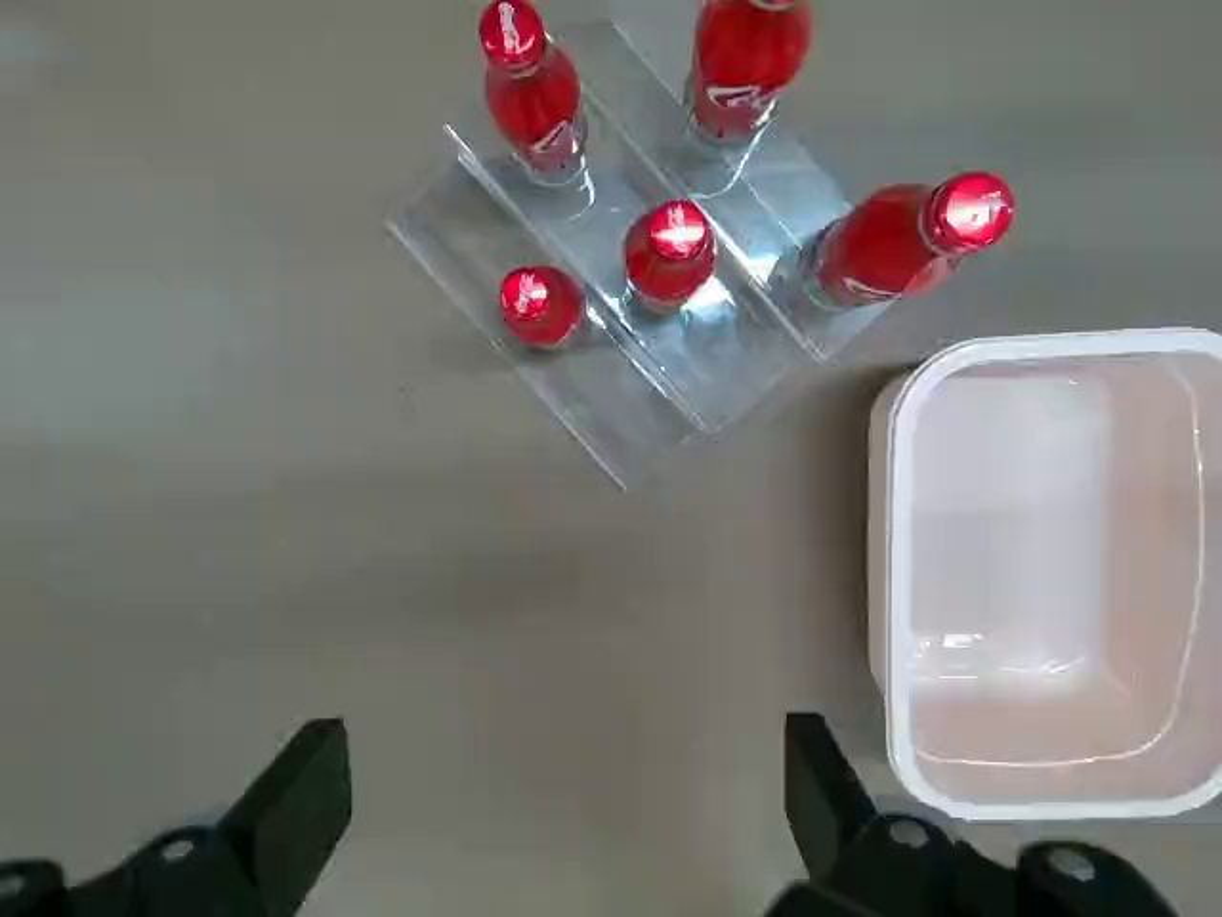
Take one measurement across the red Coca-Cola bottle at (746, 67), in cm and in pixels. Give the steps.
Actual size: about 4.8 cm
Edges: (693, 59), (795, 75)
Size in the image = sqrt((795 - 693)^2 + (75 - 59)^2) = 103 px
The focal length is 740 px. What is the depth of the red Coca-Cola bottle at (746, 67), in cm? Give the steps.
Depth = focal length * actual size / size in the image = 740 * 4.8 / 103 = 34.5 cm
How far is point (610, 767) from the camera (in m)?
0.67
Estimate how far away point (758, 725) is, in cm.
65.5
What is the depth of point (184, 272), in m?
0.62
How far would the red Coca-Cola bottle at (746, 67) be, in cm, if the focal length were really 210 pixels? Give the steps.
Depth = focal length * actual size / size in the image = 210 * 4.8 / 103 = 9.8 cm
